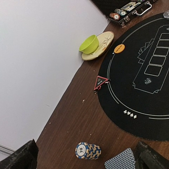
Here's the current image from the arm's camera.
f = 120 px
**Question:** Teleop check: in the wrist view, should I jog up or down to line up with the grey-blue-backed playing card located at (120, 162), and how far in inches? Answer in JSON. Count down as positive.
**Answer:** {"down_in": 5.2}

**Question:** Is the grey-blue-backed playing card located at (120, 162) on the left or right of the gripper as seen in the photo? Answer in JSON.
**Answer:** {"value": "right"}

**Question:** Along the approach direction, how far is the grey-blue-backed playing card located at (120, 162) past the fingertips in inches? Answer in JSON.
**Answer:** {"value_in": 2.3}

